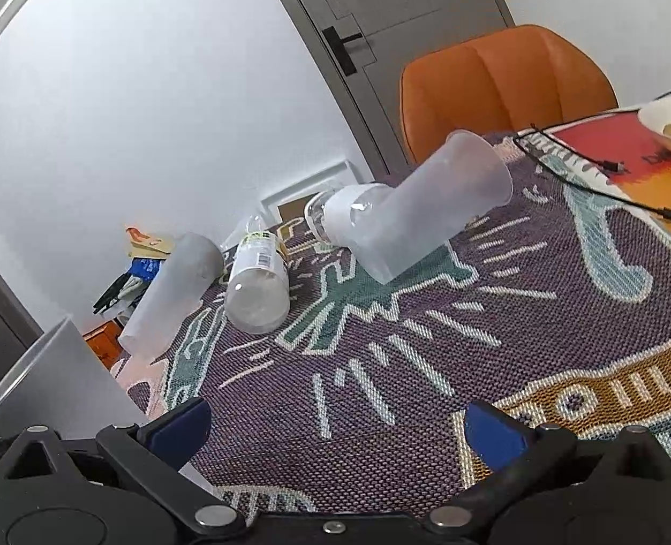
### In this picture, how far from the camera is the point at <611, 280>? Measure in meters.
0.213 m

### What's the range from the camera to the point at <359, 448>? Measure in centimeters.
20.7 cm

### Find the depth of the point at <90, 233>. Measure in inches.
76.4 in

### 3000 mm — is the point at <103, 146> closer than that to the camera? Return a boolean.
True

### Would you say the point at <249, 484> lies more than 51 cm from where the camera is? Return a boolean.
False

